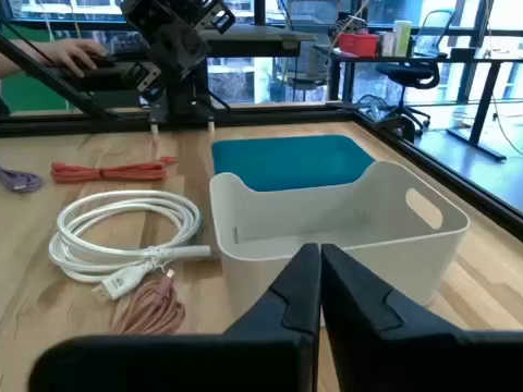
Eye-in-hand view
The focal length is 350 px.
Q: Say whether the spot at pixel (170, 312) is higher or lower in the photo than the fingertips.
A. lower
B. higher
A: A
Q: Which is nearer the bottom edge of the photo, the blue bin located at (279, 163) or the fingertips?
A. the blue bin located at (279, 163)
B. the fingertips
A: B
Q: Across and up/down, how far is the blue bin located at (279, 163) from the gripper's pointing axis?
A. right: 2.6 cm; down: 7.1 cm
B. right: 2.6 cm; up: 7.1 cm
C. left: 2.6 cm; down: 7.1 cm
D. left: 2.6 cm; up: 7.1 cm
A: C
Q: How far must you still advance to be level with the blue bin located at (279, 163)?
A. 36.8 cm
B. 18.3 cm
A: A
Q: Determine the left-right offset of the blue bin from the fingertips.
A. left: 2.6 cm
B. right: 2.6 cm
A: A
